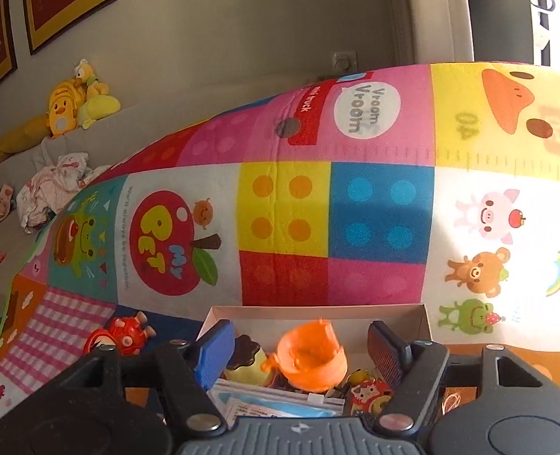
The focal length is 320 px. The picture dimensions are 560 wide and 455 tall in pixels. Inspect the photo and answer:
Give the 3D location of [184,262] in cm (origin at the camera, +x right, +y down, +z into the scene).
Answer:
(-11.7, 4.1, 38.6)

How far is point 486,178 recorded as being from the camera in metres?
0.261

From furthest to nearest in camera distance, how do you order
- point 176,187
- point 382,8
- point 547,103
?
point 382,8 > point 176,187 > point 547,103

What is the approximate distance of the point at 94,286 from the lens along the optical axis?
44.2 centimetres

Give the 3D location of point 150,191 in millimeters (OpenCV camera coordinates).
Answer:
(-169, -48, 402)

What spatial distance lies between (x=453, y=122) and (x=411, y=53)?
0.256m

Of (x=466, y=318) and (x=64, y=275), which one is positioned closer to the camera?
(x=466, y=318)

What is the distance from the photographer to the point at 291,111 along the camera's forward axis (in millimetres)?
355

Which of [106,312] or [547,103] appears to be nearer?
[547,103]

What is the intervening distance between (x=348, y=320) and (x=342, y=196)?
0.118 m

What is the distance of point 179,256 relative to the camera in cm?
38.6

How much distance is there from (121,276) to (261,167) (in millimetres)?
256

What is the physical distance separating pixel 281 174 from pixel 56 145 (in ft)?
4.507

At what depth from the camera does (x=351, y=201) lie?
12.16 inches

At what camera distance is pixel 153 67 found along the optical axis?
44.61 inches

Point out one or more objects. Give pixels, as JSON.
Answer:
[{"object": "orange toy", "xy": [311, 362]}]

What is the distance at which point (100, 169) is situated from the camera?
0.977 metres

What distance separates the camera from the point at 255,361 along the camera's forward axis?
264mm
